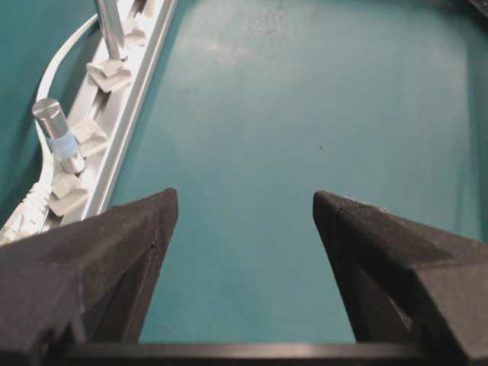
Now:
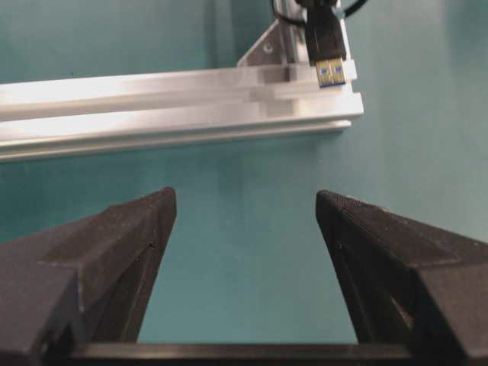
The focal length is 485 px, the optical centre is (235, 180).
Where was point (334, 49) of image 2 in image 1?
out of view
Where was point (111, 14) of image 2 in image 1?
hidden
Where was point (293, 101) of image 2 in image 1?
out of view
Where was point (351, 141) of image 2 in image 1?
out of view
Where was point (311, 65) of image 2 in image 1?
out of view
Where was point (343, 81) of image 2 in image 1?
out of view
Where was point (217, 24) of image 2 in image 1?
hidden
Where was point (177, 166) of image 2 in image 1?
out of view
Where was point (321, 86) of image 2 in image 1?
out of view
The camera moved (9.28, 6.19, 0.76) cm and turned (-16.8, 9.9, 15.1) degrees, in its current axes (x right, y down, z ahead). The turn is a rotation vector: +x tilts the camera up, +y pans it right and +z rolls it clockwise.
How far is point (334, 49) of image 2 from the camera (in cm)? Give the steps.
Same point in image 1: out of view, so can't triangulate
Depth ~ 21.5 cm
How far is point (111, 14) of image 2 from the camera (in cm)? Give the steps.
Same point in image 1: hidden, so can't triangulate
Depth ~ 27.0 cm
